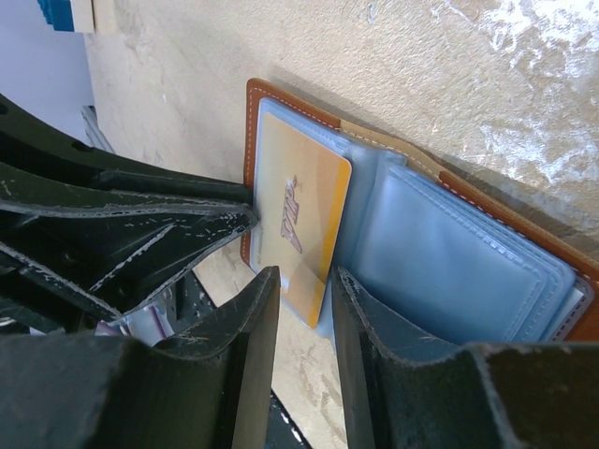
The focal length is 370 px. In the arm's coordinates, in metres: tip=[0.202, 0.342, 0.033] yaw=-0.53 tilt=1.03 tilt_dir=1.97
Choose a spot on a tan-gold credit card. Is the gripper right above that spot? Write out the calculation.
Tan-gold credit card: pixel (300, 177)
Where the gripper would land: (313, 271)
Gap right in the picture ≈ -0.005 m
Gap up in the picture ≈ 0.038 m
Picture right, in the arm's axes = (cos(yaw), sin(yaw)) = (cos(-0.53), sin(-0.53)) = (0.863, -0.506)
Picture up, in the arm's axes = (-sin(yaw), cos(yaw)) = (0.506, 0.863)
Move = gap right · picture right + gap up · picture up = -0.005 · (0.863, -0.506) + 0.038 · (0.506, 0.863) = (0.015, 0.035) m
New position = tip + move = (0.202, 0.342) + (0.015, 0.035) = (0.217, 0.377) m
Distance to move = √(0.015² + 0.035²) = 0.038 m
Lined up (within 0.02 m)? 0.038 ≥ 0.02, so no
